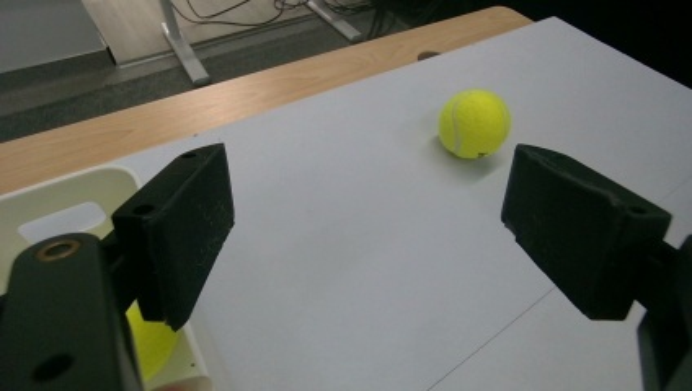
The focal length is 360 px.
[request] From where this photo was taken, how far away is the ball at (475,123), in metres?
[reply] 0.317 m.
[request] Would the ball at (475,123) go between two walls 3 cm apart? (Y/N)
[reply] N.
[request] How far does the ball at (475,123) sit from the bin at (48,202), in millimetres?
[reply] 317 mm.
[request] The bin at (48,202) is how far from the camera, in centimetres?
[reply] 20.0 cm.
